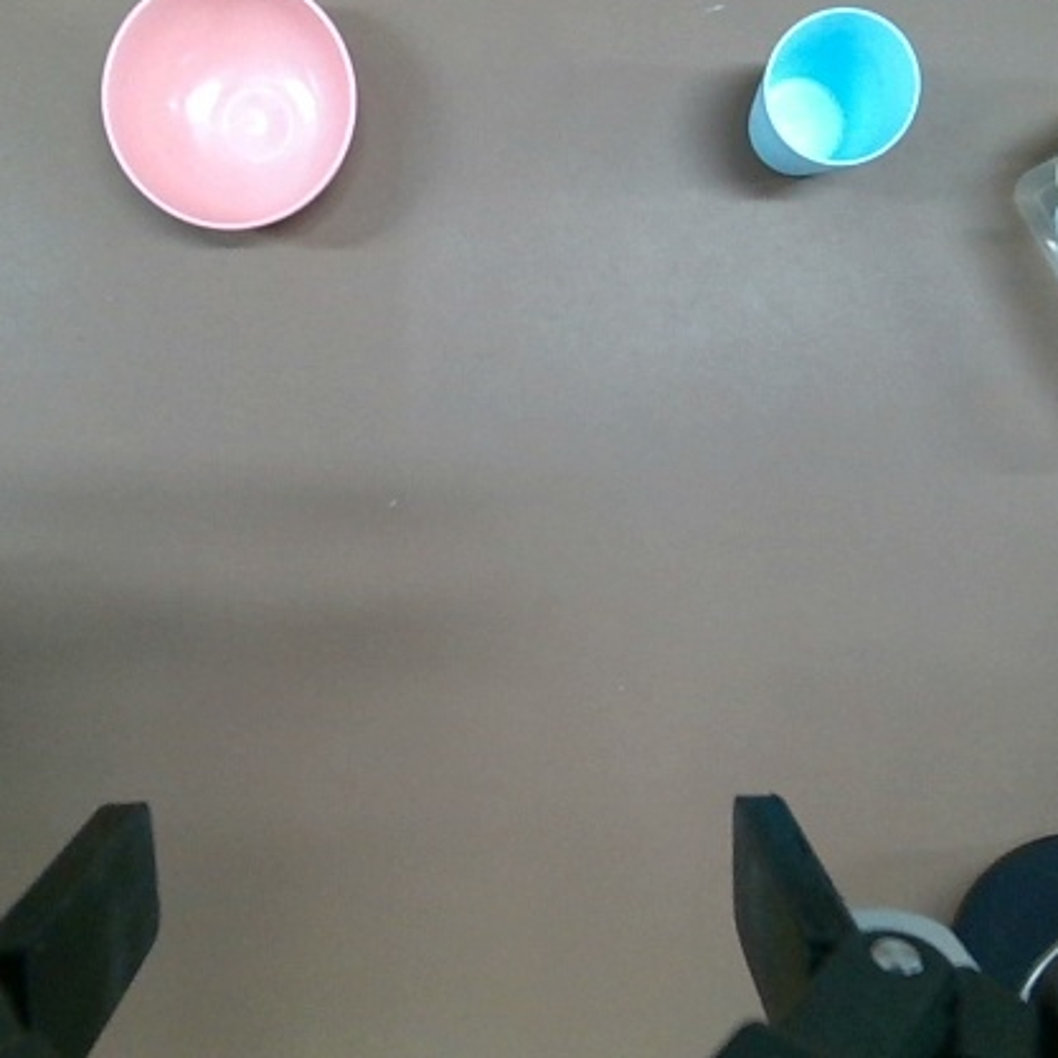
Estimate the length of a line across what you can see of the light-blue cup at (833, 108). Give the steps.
Actual span ≈ 8.1 cm
Edges: (812, 174), (866, 11)
Span in pixels = √((866 - 812)² + (174 - 11)²) = 172 px
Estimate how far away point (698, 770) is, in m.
0.594
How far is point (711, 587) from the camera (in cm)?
58.3
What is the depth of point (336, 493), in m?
0.581
